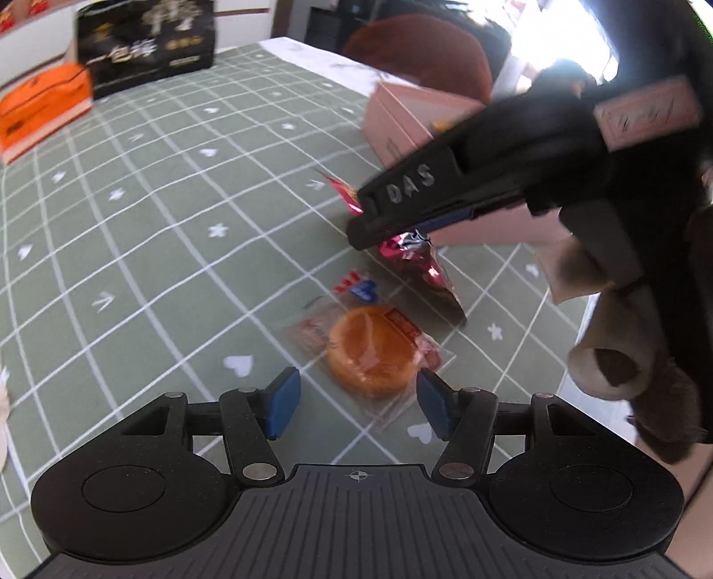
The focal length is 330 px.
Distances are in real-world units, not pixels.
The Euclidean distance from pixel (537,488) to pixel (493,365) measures 0.176 meters.
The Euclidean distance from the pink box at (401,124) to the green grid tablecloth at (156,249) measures 0.238 meters.
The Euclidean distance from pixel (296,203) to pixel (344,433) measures 0.182 meters.
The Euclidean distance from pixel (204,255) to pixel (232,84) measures 0.331 meters.
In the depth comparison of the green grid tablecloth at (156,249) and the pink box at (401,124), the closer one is the green grid tablecloth.
